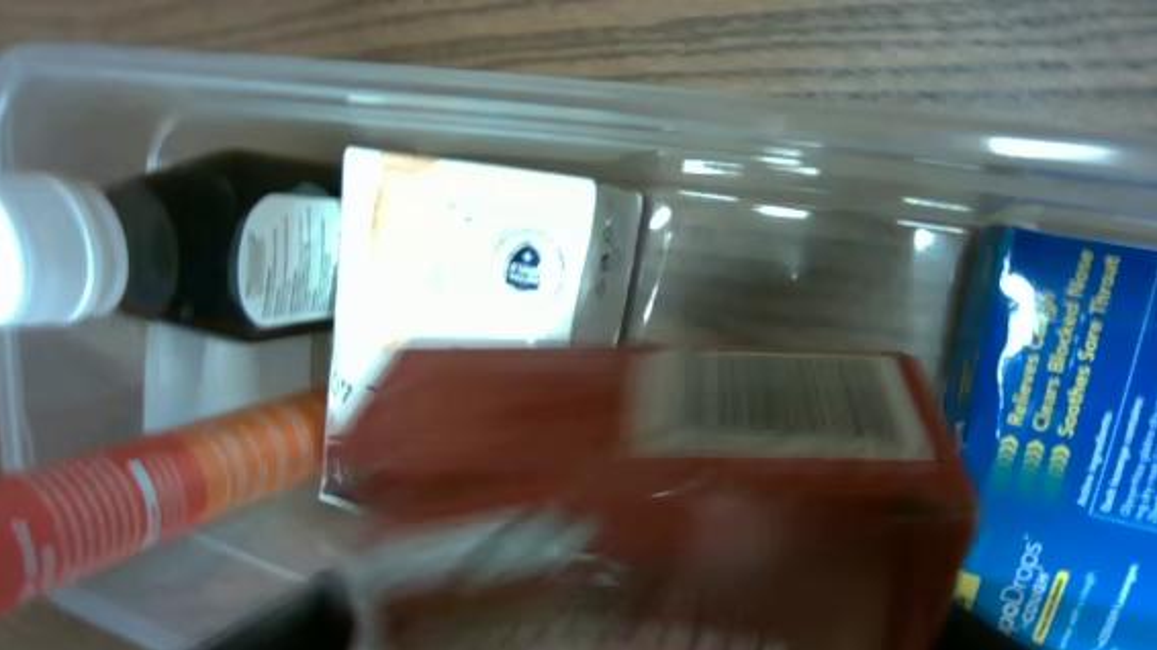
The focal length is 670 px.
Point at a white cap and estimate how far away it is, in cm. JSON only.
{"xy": [43, 234], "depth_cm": 12.7}
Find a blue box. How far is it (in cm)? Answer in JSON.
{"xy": [1113, 389], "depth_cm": 13.5}
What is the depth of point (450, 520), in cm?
7.8
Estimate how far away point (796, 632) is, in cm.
8.1
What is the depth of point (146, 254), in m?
0.145
